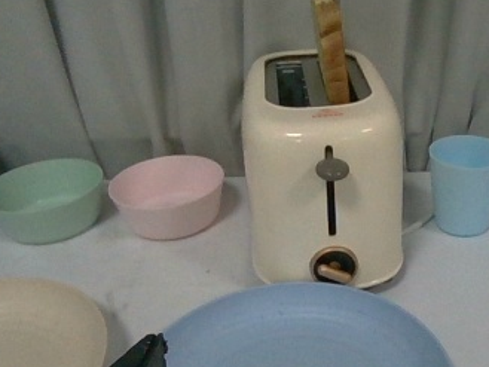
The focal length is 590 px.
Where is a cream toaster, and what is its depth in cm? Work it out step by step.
Position in the image: (323, 161)
Endpoints: (245, 169), (402, 169)
Apparent span = 402 - 245 = 157 px
Actual span ≈ 12.5 cm
Distance from the camera = focal length * actual span / apparent span = 590 * 12.5 / 157 = 47.0 cm
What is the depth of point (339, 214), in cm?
47.2
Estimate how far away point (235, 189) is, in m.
0.690
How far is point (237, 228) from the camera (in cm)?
61.7
